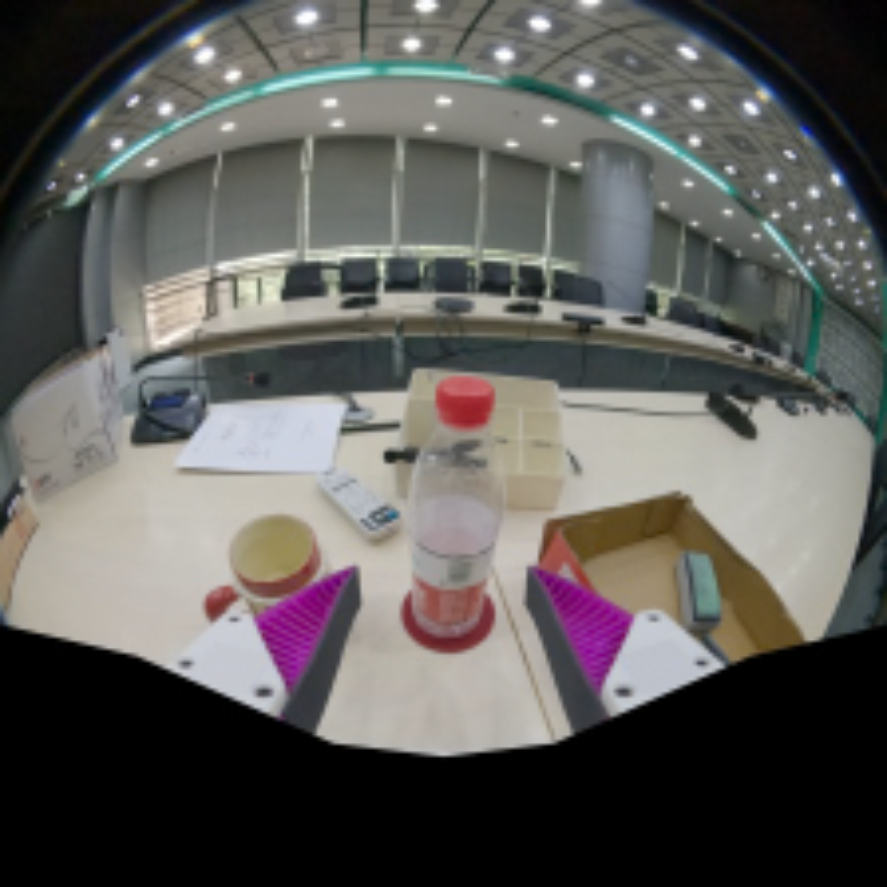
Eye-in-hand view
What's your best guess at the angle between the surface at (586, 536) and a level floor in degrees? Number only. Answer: 82
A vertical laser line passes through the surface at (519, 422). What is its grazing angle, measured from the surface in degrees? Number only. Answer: 60
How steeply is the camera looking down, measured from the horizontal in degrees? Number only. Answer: 31
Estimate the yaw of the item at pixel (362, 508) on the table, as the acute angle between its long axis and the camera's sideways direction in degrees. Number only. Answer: 46
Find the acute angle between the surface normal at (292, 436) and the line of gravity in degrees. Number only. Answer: 3
